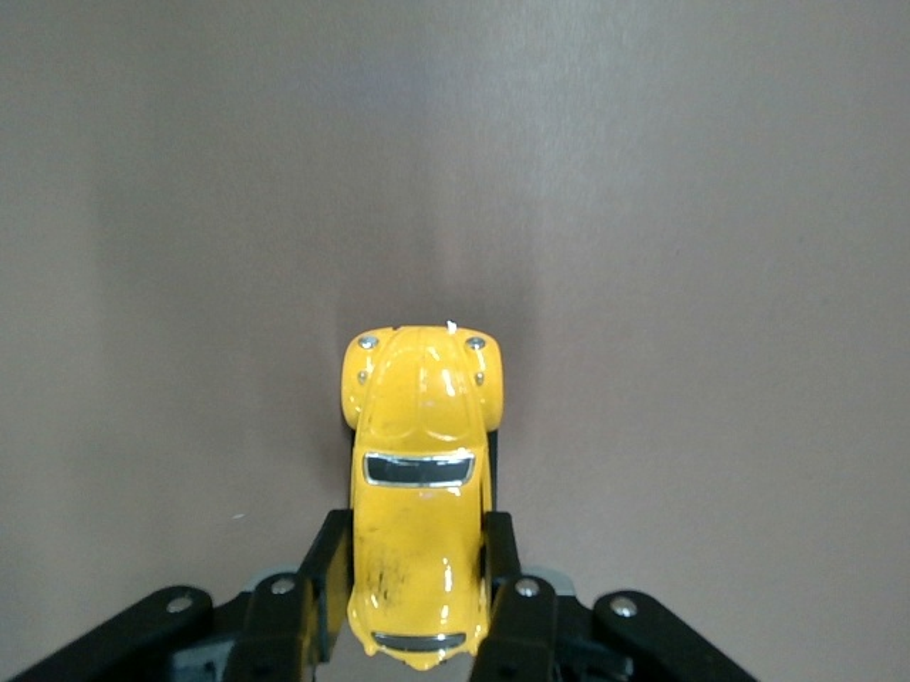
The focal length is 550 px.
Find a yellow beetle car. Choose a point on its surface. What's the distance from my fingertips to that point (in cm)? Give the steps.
Where the fingertips would meet: pixel (422, 543), depth ≈ 16.4 cm
Yellow beetle car: pixel (421, 387), depth ≈ 14.8 cm
Forward = object depth − fingertip depth = 14.8 − 16.4 = -1.6 cm
Right of the fingertips ≈ 0.1 cm
Down from the fingertips ≈ -4.8 cm
Distance = √(forward² + right² + down²) = √((-1.6)² + 0.1² + (-4.8)²) = 5.1 cm
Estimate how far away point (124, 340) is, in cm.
17.9
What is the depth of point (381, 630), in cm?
14.5
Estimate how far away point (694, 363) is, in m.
0.186
